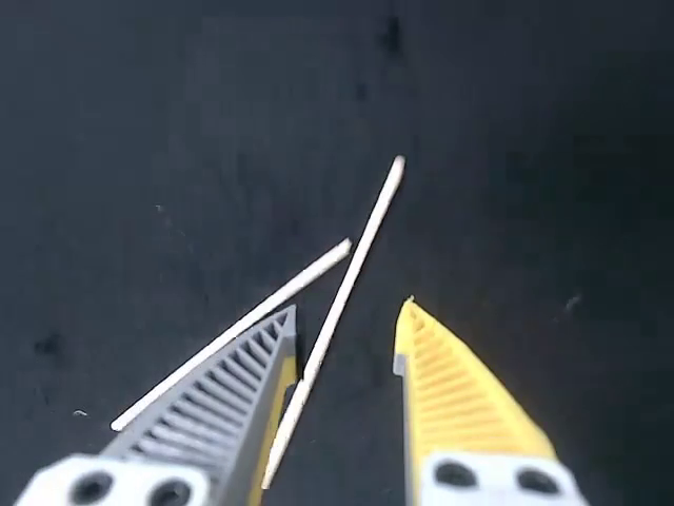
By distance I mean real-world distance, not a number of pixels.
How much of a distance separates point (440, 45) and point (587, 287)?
131 millimetres

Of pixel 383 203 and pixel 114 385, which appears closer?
pixel 383 203

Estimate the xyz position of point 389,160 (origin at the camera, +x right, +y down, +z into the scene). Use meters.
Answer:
(0.032, -0.043, 0.240)

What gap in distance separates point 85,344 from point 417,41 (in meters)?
0.262

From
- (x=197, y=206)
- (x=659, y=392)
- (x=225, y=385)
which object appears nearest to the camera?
(x=225, y=385)

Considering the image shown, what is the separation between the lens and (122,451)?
8.1 centimetres

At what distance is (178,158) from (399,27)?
142 millimetres

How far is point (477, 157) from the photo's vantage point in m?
0.226

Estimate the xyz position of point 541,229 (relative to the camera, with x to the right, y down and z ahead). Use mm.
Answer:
(97, -8, 215)

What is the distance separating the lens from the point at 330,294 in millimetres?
248

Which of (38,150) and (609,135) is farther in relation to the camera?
(38,150)

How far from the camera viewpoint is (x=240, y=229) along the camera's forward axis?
0.874 ft

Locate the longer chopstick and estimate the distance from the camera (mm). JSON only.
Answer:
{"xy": [352, 264], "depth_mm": 244}

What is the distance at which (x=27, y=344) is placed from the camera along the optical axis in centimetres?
31.8

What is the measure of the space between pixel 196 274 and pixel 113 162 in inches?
3.59

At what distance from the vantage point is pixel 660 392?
0.650 ft

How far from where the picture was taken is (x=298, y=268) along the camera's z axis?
0.254 metres

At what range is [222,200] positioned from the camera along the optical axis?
27.0 centimetres
